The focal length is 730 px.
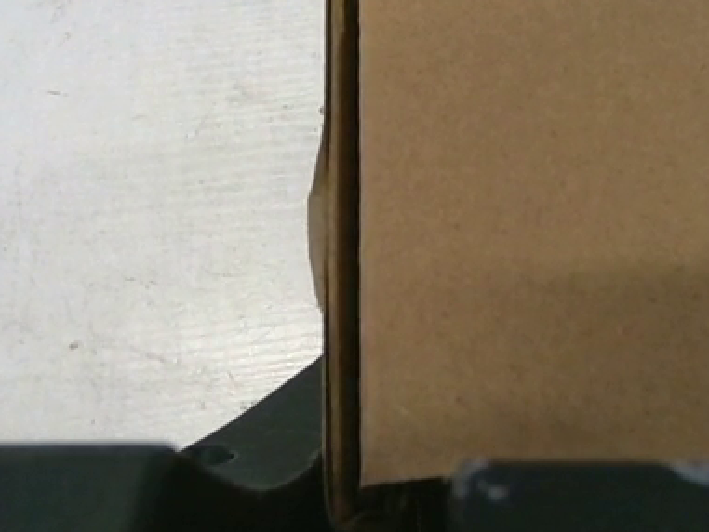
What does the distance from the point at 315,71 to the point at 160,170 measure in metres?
0.067

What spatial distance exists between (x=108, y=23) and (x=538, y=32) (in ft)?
0.868

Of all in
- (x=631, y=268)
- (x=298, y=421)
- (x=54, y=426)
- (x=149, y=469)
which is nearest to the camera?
(x=149, y=469)

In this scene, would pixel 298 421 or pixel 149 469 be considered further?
pixel 298 421

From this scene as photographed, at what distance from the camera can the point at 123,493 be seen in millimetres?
34

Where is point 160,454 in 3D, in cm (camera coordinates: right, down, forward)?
(-0.9, 0.9, 3.5)

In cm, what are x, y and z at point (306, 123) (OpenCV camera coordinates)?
(-1.7, -5.2, 27.0)

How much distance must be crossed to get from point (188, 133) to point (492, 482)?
261 millimetres

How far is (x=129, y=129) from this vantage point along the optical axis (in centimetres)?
28.2

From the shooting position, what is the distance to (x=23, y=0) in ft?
0.998

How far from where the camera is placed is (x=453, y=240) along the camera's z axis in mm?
62

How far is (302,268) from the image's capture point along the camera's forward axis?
0.257 m

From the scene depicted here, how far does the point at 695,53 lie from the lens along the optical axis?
0.211 ft

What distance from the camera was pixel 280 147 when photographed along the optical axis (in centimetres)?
27.0

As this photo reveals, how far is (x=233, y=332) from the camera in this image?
256 millimetres

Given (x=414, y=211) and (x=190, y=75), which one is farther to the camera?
(x=190, y=75)

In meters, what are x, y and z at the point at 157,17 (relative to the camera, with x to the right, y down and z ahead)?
(-0.077, -0.098, 0.292)

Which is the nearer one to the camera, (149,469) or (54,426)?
(149,469)

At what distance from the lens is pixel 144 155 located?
278 mm

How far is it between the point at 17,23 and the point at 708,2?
0.979 ft

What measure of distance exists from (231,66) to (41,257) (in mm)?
98

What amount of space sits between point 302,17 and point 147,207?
0.092 meters

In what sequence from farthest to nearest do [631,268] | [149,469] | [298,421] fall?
[298,421] → [631,268] → [149,469]
